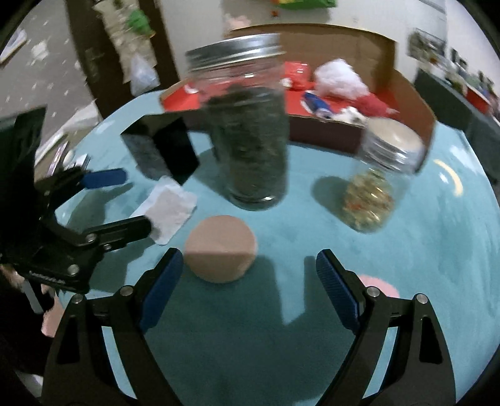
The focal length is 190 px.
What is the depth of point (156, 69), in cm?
114.9
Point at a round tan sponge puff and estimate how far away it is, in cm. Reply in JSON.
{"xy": [221, 249], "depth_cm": 13.4}
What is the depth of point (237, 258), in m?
0.129
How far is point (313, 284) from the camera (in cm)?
11.4
